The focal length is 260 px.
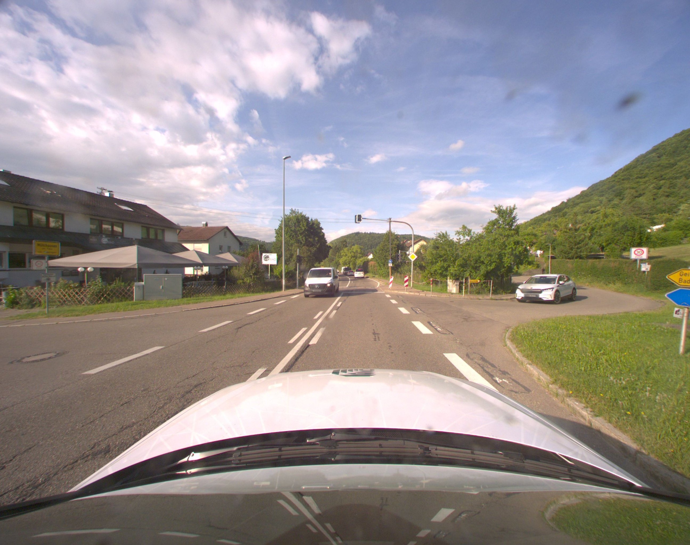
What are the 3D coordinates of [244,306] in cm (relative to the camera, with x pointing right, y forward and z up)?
(-522, 1283, -173)

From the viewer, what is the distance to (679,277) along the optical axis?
17.3m

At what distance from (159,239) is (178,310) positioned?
973 inches

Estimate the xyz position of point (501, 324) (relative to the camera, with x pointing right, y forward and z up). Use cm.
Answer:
(447, 759, -156)

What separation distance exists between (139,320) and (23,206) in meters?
20.4

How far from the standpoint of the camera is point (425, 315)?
873 centimetres

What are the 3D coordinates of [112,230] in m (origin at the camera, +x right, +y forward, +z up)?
(-23.59, 25.66, 4.02)

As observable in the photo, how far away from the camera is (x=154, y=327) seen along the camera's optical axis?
26.9 feet

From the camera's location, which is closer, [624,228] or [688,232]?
[624,228]

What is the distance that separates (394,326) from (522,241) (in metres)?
15.2

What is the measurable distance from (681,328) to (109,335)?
1557 cm

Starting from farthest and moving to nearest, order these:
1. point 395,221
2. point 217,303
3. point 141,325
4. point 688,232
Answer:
point 688,232, point 395,221, point 217,303, point 141,325

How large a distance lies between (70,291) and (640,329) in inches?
968

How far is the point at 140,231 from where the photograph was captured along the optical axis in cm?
2841

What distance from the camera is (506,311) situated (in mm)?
10370

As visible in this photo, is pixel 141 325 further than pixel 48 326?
No

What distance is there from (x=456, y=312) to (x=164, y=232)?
113 feet

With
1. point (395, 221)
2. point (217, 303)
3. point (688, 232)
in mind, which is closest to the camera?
point (217, 303)

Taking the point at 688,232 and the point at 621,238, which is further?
the point at 688,232

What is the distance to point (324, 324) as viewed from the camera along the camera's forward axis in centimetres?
756

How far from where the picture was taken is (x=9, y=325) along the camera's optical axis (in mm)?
9809

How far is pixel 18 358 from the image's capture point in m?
5.37

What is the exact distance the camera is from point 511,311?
10.3 m
